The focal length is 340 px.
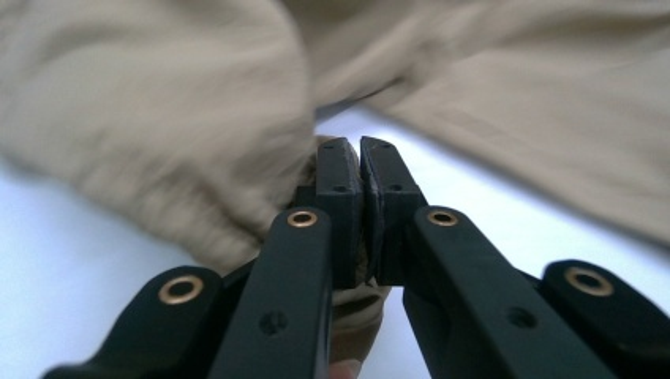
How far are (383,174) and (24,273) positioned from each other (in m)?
0.142

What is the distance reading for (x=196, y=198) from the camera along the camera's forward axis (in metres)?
0.106

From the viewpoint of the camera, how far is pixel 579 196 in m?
0.170

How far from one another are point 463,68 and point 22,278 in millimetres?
252

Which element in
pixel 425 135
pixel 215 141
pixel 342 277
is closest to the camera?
pixel 342 277

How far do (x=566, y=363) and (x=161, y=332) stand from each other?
5.7 centimetres

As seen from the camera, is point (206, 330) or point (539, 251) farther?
point (539, 251)

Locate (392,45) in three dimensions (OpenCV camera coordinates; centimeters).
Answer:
(3.5, -8.9, 20.9)

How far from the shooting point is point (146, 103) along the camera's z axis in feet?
0.375

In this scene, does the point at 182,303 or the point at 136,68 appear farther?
the point at 136,68

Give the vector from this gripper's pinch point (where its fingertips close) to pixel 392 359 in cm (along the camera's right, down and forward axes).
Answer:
(1.6, 6.6, 1.7)

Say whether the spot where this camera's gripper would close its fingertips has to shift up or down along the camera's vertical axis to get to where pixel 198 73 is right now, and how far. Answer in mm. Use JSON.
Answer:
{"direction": "up", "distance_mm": 38}

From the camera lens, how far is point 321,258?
0.066 m

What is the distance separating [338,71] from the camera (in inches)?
8.00

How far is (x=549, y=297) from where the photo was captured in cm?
6.1

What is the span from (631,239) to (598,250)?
0.020m

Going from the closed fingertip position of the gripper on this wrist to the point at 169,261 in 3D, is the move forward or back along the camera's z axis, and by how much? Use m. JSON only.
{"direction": "forward", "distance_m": 0.029}

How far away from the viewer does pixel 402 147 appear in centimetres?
18.2

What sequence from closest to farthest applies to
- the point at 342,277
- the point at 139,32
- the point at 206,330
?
1. the point at 206,330
2. the point at 342,277
3. the point at 139,32

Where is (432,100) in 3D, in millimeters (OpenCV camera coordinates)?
(58, -54, 204)

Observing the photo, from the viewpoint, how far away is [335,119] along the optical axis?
19.0 cm

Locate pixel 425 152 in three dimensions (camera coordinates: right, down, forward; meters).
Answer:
(0.048, -0.020, 0.181)

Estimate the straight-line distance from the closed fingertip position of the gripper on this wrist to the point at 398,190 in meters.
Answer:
0.022

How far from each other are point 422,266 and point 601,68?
0.786 feet

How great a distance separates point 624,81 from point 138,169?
0.878ft

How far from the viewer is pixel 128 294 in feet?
0.424

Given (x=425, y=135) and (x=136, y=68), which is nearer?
(x=136, y=68)
